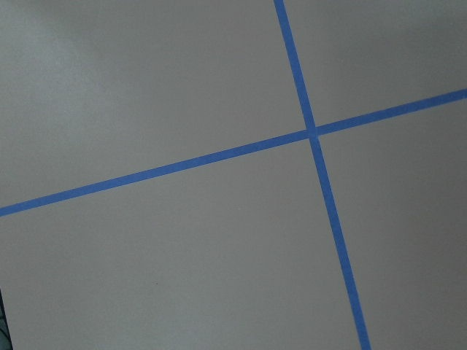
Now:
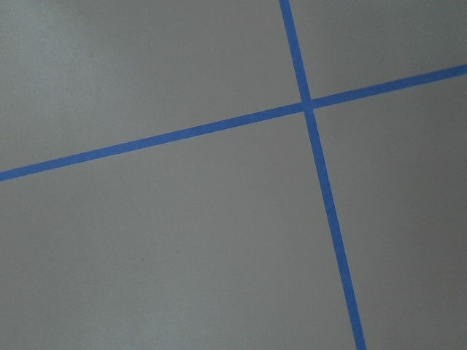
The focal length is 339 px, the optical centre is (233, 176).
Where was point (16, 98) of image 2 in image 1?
[34, 131]
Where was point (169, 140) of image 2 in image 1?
[180, 168]
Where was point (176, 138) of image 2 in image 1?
[187, 166]
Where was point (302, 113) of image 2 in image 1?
[307, 140]
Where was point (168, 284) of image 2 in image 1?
[183, 307]
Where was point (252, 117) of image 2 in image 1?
[259, 144]
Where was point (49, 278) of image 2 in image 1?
[68, 304]
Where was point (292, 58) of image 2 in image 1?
[296, 87]
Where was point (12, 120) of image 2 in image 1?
[31, 153]
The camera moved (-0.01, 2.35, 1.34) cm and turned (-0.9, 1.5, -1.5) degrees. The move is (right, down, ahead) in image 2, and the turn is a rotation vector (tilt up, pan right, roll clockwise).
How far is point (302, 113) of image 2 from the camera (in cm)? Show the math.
In image 1: (307, 140)
Lens distortion: small
Corrected for the turn = (307, 140) rotated by (0.9, -1.5, 1.5) degrees = (299, 137)
Disparity in y = 137 - 113 = 24 px
Pixels from centre = 137 - 176 = -39 px
Depth = (focal length * move down - pixels from centre * move ahead) / disparity = (339 * 2.35 - (-39) * 1.34) / 24 = (796.65 - (-52.26)) / 24 = 848.91 / 24 = 35.4 cm
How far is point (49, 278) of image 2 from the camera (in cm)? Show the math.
In image 1: (68, 304)
Lens distortion: small
Corrected for the turn = (68, 304) rotated by (0.9, -1.5, 1.5) degrees = (55, 295)
Disparity in y = 295 - 278 = 17 px
Pixels from centre = 295 - 176 = 119 px
Depth = (focal length * move down - pixels from centre * move ahead) / disparity = (339 * 2.35 - 119 * 1.34) / 17 = (796.65 - 159.46) / 17 = 637.19 / 17 = 37.5 cm
